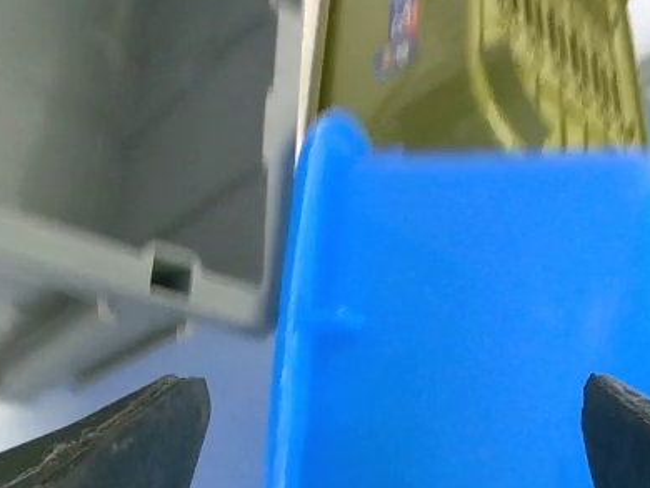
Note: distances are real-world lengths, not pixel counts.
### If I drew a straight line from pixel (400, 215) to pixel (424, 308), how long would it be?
That's roughly 3.8 cm.

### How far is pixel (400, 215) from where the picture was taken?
Around 23.3 cm.

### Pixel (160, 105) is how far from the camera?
34.9 cm, roughly.

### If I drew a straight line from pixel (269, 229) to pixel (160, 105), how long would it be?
About 14.9 cm, straight-line.

